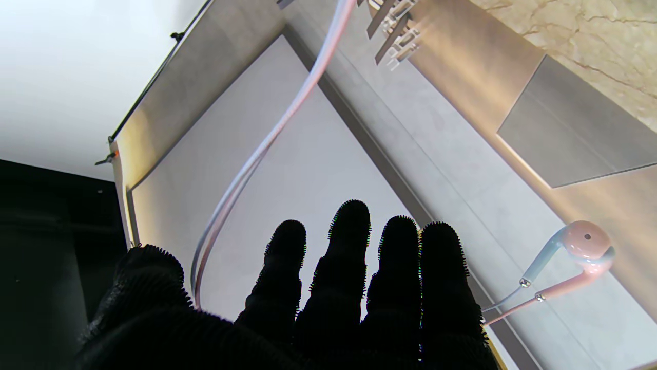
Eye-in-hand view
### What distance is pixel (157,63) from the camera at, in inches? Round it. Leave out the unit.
66

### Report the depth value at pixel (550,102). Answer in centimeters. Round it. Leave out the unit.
42

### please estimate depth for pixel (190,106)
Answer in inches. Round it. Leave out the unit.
38

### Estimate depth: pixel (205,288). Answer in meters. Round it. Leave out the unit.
0.74

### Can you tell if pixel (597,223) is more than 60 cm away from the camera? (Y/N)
N

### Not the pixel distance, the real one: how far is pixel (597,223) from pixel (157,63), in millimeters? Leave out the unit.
2047

